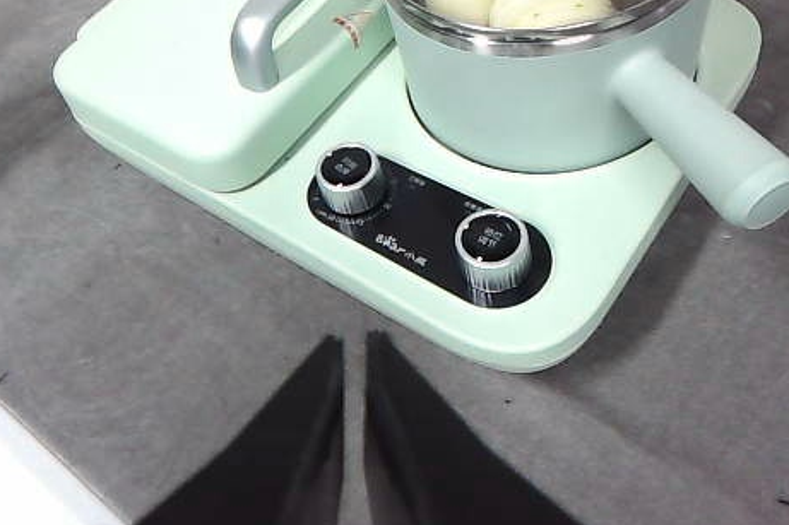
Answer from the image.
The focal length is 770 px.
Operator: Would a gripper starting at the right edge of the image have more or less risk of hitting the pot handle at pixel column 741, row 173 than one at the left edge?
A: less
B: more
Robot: B
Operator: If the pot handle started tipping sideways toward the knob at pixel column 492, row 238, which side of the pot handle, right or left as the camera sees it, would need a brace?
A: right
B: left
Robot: B
